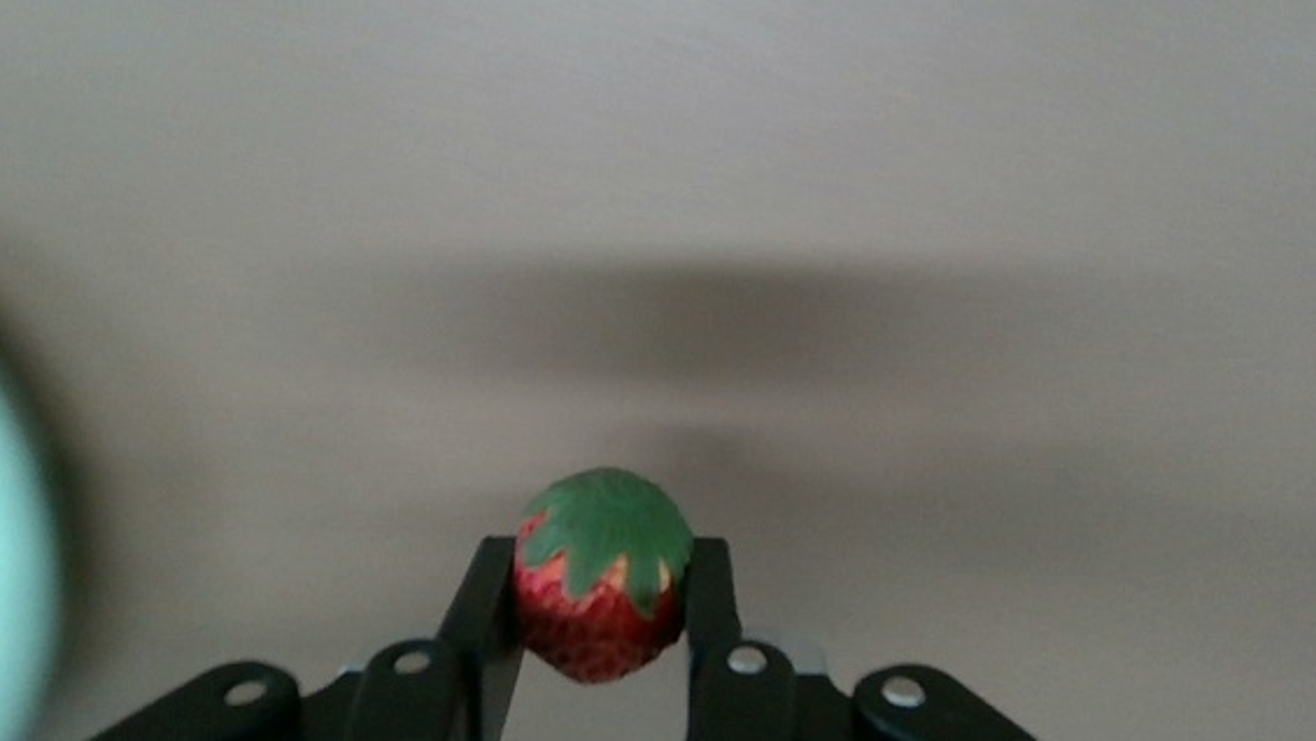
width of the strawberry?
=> I'd put it at 1.0 inches.
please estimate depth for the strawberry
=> Maybe 5.4 inches.
